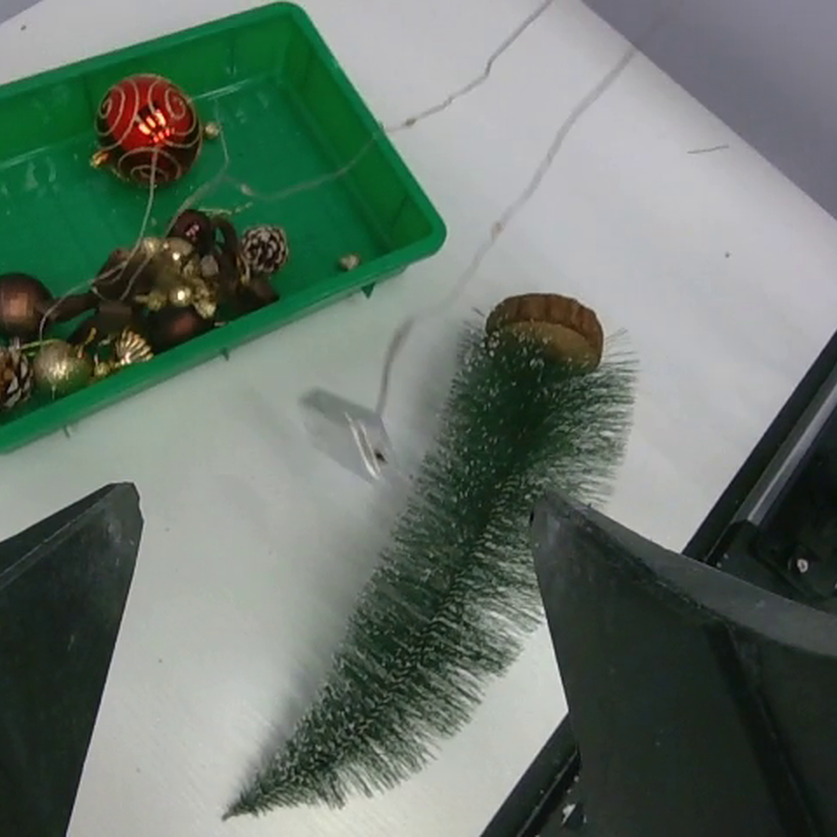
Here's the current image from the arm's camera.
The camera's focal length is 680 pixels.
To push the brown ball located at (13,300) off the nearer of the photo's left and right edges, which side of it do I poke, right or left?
right

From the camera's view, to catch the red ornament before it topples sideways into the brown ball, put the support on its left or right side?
left

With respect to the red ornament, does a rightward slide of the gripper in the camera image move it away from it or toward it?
away from it

